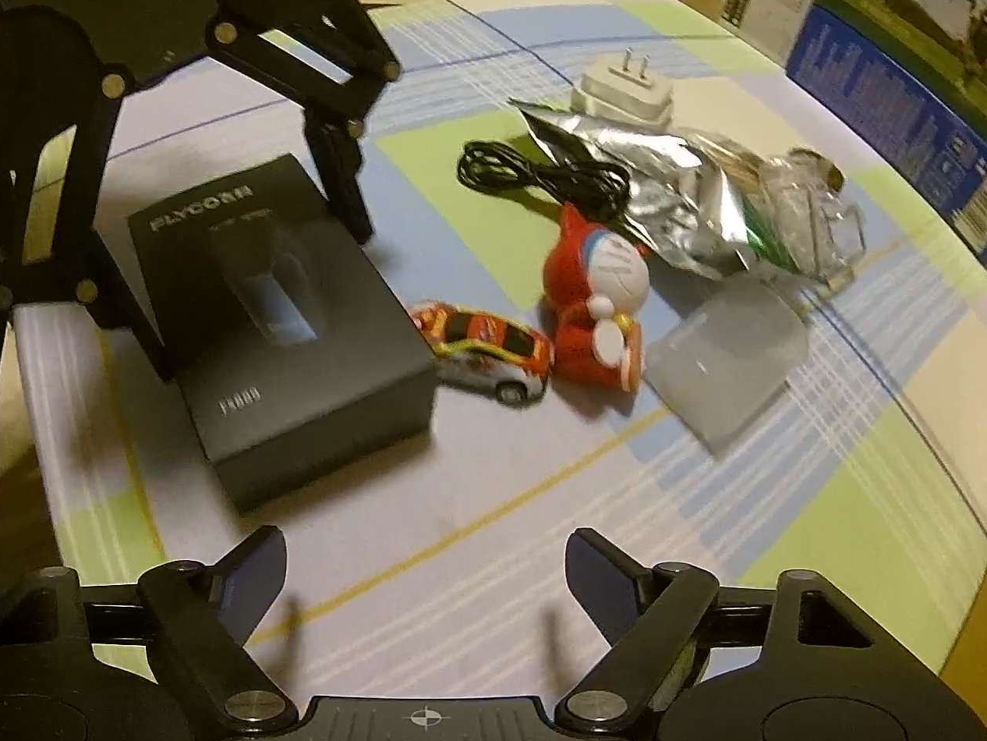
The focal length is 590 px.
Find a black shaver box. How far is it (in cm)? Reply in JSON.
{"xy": [302, 366], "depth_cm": 17.8}
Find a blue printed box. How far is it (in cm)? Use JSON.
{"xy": [836, 64], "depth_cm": 38.1}
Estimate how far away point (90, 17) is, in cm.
11.4
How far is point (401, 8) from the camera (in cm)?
43.0
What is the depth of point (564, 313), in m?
0.23
